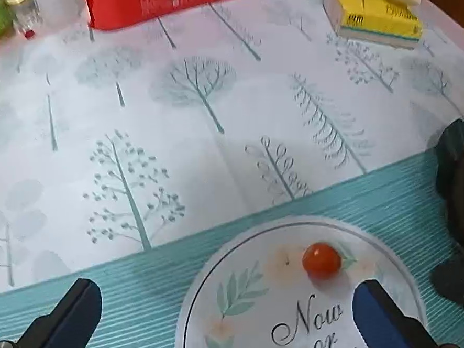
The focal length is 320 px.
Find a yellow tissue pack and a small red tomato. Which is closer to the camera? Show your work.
Yellow tissue pack: pixel (375, 12), depth ≈ 35.5 cm
Small red tomato: pixel (321, 260), depth ≈ 21.8 cm
Compare the depths: 21.8 < 35.5
Closer: small red tomato
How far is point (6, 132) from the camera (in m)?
0.303
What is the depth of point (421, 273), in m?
0.235
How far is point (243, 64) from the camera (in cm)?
35.4
